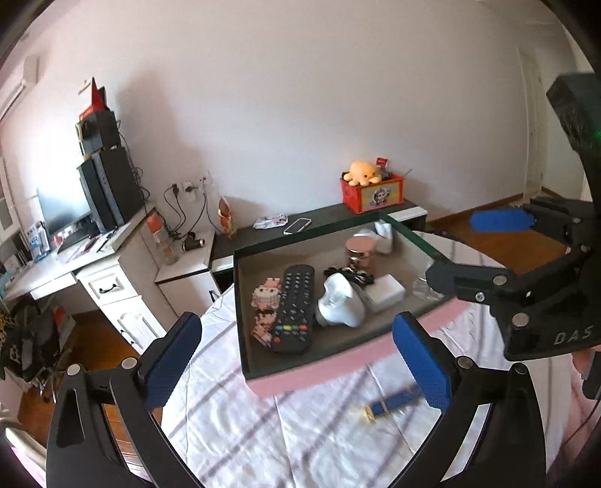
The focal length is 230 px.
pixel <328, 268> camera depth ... 36 cm.
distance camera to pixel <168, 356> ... 7 cm.
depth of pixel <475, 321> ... 22 cm.
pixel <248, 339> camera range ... 25 cm.
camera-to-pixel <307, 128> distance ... 115 cm.
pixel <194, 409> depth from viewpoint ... 20 cm.
